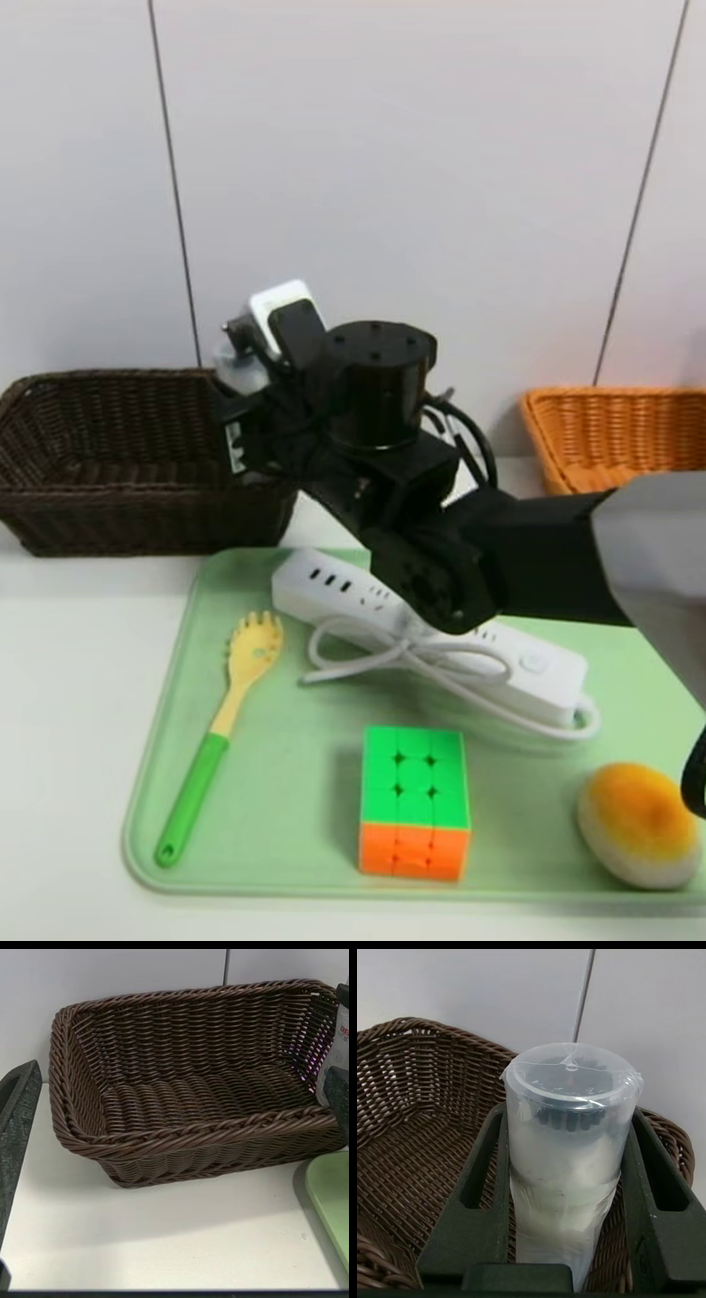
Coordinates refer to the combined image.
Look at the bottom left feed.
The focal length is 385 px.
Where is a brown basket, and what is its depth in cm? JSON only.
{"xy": [189, 1148], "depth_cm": 26.7}
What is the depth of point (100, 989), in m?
0.397
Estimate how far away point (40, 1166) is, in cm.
36.9
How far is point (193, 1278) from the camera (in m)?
0.286
